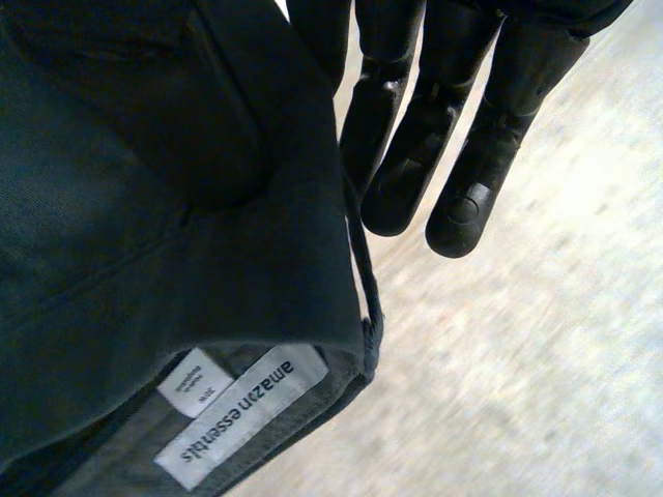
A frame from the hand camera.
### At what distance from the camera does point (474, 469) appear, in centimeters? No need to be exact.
From the viewpoint of this photo, point (474, 469) is 58 centimeters away.

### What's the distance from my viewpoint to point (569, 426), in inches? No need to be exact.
The distance between the lens and point (569, 426) is 22 inches.

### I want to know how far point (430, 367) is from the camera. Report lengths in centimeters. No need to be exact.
The estimated depth of point (430, 367) from the camera is 63 centimeters.

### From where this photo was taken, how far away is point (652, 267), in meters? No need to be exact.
The camera is separated from point (652, 267) by 0.60 meters.

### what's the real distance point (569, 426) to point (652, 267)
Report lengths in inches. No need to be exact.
In the real scene, point (569, 426) and point (652, 267) are separated by 11 inches, point to point.

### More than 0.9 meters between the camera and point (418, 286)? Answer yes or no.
no

